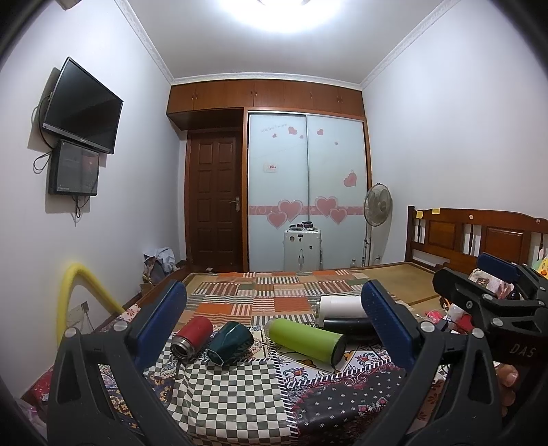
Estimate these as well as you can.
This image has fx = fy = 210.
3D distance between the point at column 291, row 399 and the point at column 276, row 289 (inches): 39.8
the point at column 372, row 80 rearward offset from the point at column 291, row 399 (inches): 68.7
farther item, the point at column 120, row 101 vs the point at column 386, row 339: point at column 120, row 101
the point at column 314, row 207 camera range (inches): 95.2
